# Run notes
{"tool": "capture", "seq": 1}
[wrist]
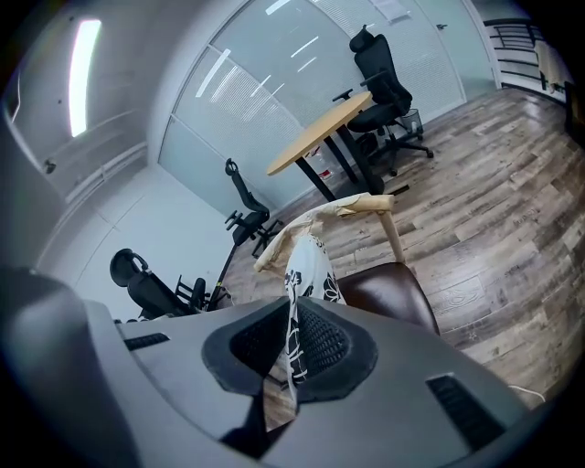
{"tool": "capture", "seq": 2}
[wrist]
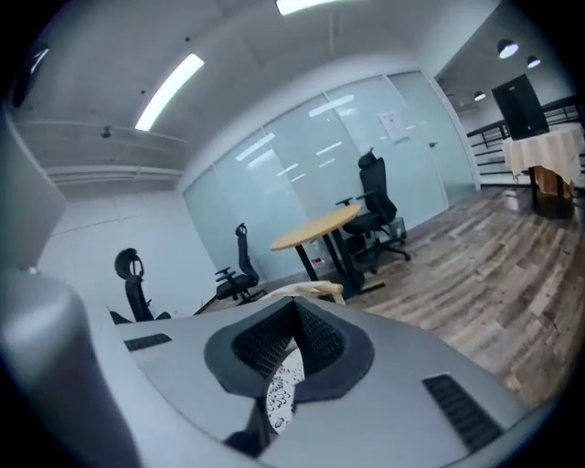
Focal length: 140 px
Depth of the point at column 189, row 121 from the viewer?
148.9 centimetres.
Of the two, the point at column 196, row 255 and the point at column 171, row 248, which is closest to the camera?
The point at column 171, row 248.
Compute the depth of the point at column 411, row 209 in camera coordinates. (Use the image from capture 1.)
79.5 centimetres.
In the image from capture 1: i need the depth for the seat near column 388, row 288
33.2 centimetres.
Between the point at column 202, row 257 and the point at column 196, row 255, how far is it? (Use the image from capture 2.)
12.3 centimetres.
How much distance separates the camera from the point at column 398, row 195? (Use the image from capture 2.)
144.8 centimetres.
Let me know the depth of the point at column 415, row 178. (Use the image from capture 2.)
131.3 centimetres.
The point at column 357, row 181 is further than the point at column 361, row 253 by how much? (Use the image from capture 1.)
47.7 centimetres.
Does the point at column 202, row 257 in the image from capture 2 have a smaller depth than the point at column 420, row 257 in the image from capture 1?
No.
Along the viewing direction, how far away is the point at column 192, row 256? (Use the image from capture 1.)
219.7 centimetres.
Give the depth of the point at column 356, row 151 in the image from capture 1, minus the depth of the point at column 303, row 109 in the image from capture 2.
-42.6 centimetres.
